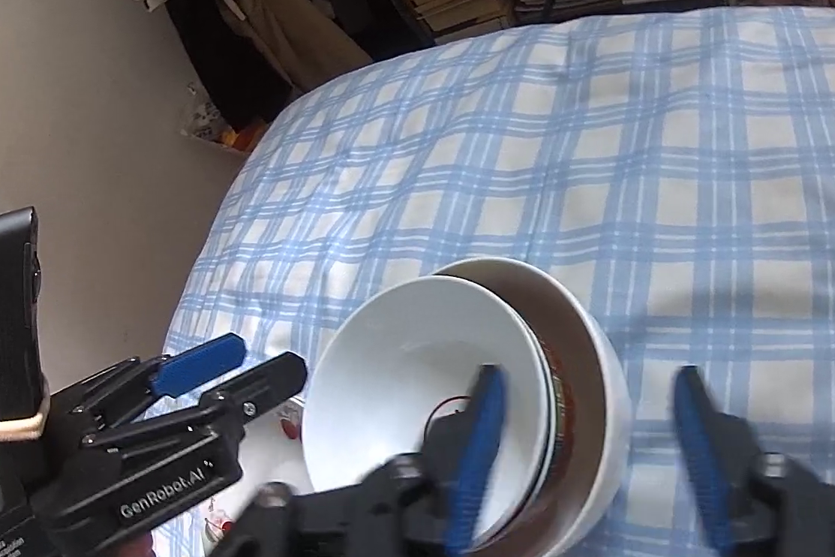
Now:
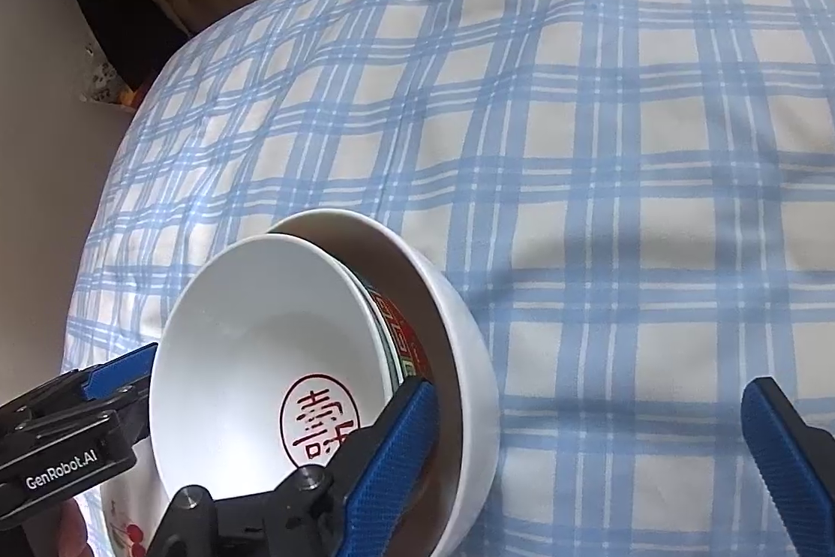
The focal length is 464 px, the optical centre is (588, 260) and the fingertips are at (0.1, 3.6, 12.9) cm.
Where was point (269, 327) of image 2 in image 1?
[427, 353]
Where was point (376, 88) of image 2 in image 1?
[517, 157]
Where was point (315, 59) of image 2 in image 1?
[455, 127]
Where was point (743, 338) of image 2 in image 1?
[833, 373]
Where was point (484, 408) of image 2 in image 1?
[620, 431]
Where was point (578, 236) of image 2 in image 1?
[704, 290]
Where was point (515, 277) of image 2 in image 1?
[649, 322]
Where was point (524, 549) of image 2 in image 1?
[641, 552]
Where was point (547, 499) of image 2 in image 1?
[667, 507]
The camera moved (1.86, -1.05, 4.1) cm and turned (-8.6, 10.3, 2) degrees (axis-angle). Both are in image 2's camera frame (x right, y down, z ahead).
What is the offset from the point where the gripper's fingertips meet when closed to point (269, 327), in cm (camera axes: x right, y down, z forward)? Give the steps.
Same point in image 1: (427, 353)
Lens distortion: too large to triangulate
Depth by eye ≈ 14.2 cm
Right of the camera ≈ -11.9 cm
Down from the camera ≈ 2.5 cm
From the fingertips = (right, down, depth) - fingertips = (-11.9, 2.5, 14.2) - (0.1, 3.6, 12.9) = (-12.0, -1.1, 1.3) cm
Between the fingers? no
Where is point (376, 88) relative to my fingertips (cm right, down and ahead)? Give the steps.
Same point in image 1: (517, 157)
Lens distortion: too large to triangulate
Depth by eye ≈ 23.3 cm
Right of the camera ≈ -12.1 cm
Down from the camera ≈ -9.8 cm
From the fingertips = (right, down, depth) - fingertips = (-12.1, -9.8, 23.3) - (0.1, 3.6, 12.9) = (-12.2, -13.4, 10.4) cm
Between the fingers? no
